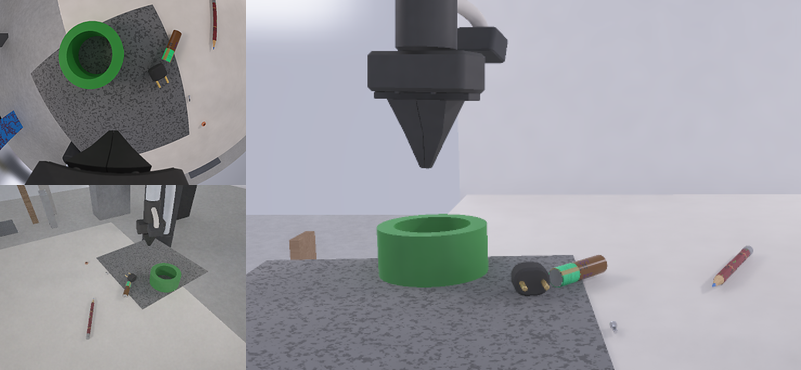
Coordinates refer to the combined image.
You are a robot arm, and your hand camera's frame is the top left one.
Operator: Checking alignment with the nut seen at x=203, y=124: does the arm go left or right?
[1] left
[2] right
Robot: 2
Operator: Which one is the hand closer to, the battery seen at x=171, y=46 or the pencil seen at x=214, y=22?
[1] the battery
[2] the pencil
Robot: 1
Operator: Measure how far the nut seen at x=203, y=124 sits above or below the gripper's centerline in the wrist view.
[1] 3.6 inches down
[2] 3.6 inches up
Robot: 1
Operator: Determine if the charger seen at x=158, y=73 is positioned left of the end effector.
[1] No
[2] Yes
Robot: 1
Operator: How far does the TCP still need to travel forward to reach the level of the charger seen at x=158, y=73?
[1] 6.2 inches
[2] 11.2 inches
[3] 3.4 inches
[4] 1.9 inches
Robot: 3
